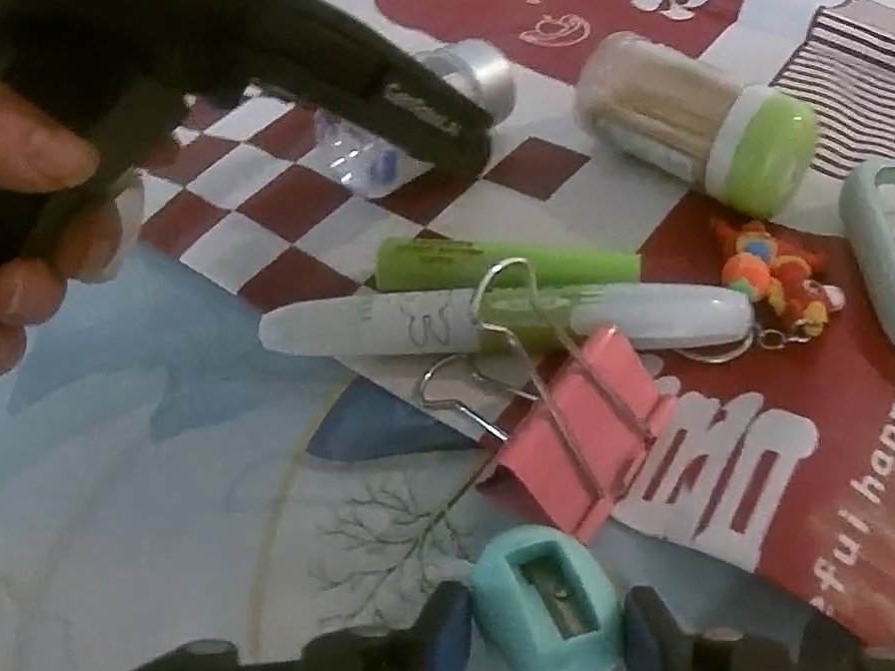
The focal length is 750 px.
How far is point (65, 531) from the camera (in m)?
0.186
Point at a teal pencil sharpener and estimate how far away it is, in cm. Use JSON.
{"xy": [549, 626], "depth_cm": 12.9}
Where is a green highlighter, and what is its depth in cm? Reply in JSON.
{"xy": [440, 264], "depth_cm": 21.9}
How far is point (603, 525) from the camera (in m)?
0.189
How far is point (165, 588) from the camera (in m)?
0.178
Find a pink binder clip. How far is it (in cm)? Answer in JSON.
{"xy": [587, 434], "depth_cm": 18.4}
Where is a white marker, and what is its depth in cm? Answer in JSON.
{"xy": [510, 313], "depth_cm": 20.4}
